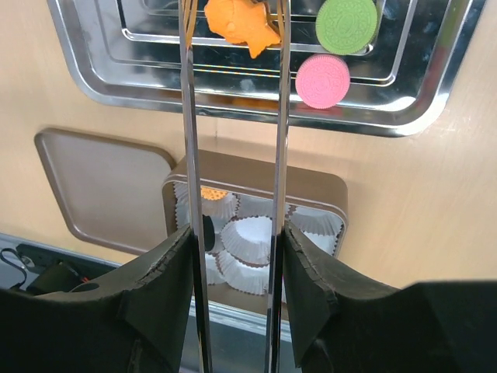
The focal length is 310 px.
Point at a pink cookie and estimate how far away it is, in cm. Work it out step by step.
Position in the image: (323, 77)
Edges: (323, 54), (323, 108)
Span in the image = 108 − 54 = 54 px
True span ≈ 4.3 cm
Distance = focal length × true span ÷ span in the image = 310 × 4.3 ÷ 54 = 24.7 cm
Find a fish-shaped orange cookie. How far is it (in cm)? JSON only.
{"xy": [238, 19], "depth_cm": 23.4}
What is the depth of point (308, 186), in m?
0.290
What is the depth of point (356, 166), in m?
0.299
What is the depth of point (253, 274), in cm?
39.5
